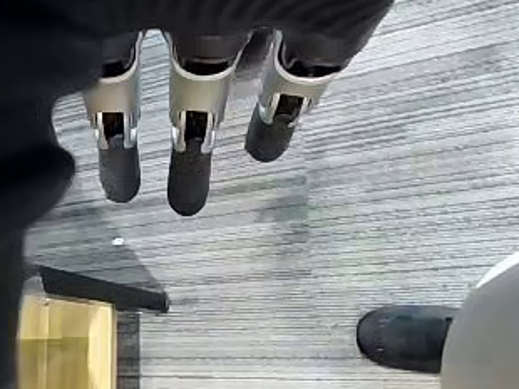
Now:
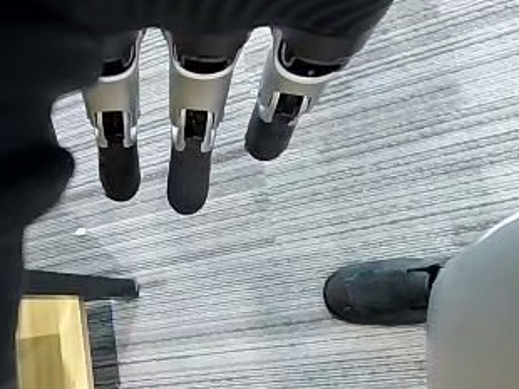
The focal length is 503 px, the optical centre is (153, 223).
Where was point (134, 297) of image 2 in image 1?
[164, 312]
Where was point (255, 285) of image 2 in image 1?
[287, 315]
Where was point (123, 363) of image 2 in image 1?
[145, 375]
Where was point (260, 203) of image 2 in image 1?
[300, 234]
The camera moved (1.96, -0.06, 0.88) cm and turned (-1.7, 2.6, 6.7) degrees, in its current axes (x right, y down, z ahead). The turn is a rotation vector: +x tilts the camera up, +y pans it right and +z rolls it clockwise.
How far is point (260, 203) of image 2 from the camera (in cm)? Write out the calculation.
In image 1: (300, 234)
Lens distortion: small
With the camera's turn undone = (300, 234) rotated by (1.7, -2.6, -6.7) degrees = (275, 203)
Parallax in x = 275 − 260 = 15 px
Pixels from centre = 275 − 153 = 122 px
Depth = (focal length × move right − pixels from centre × move ahead) ÷ parallax = (503 × 1.96 − 122 × 0.88) ÷ 15 = (985.88 − 107.36) ÷ 15 = 878.52 ÷ 15 = 58.6 cm
